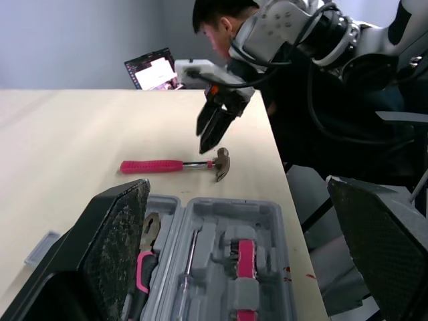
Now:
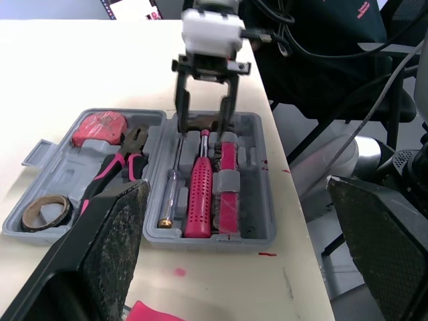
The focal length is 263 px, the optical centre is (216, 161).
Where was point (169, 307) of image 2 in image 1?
out of view
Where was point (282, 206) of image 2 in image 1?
out of view
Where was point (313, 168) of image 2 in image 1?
[338, 255]
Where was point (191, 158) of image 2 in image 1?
[205, 259]
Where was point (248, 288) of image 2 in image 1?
out of view
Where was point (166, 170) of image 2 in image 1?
[177, 274]
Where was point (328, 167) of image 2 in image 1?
hidden
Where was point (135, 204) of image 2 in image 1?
on the gripper
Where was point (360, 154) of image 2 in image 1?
hidden
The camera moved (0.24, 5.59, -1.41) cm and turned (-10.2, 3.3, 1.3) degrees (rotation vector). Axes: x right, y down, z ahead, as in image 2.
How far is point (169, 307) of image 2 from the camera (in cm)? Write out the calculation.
Match in image 1: out of view, so can't triangulate
Estimated depth: about 20.1 cm
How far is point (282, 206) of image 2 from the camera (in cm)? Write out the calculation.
Match in image 1: out of view, so can't triangulate
Estimated depth: about 27.0 cm
